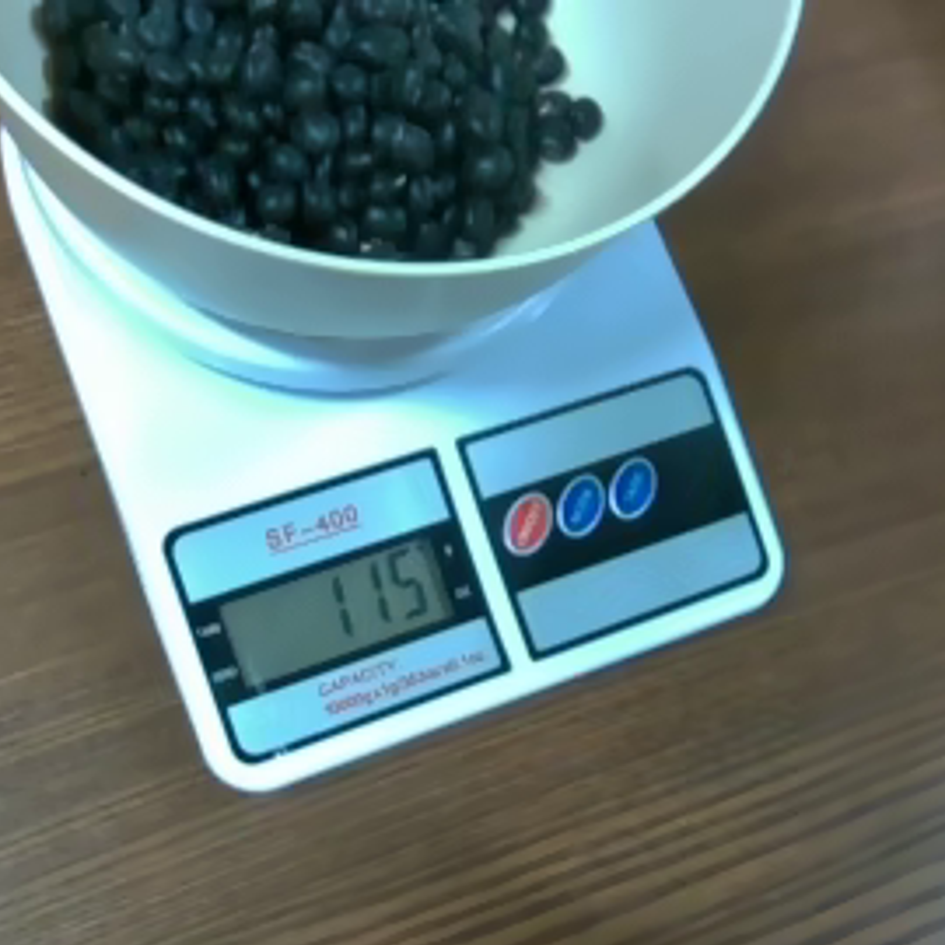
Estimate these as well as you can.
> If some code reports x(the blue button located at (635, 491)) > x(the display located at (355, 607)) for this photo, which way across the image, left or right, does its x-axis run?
right
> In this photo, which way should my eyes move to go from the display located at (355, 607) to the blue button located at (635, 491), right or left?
right
